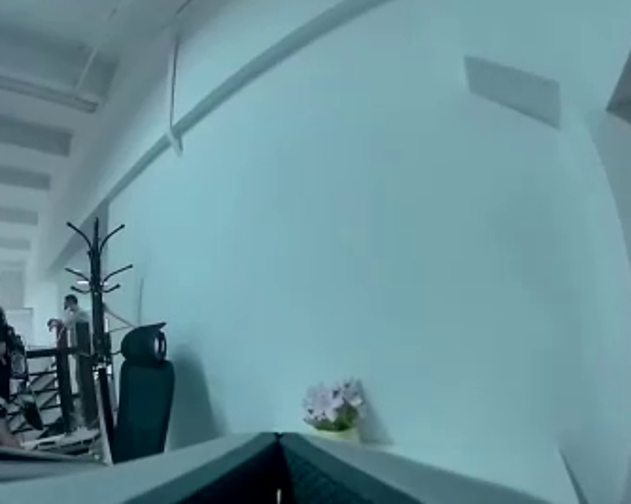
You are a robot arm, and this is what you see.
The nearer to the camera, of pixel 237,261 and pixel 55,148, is pixel 237,261.
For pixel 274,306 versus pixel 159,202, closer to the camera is pixel 274,306.
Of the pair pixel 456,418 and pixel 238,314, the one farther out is pixel 238,314.
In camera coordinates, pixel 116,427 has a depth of 1.005 meters.
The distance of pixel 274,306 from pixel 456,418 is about 0.647 meters.
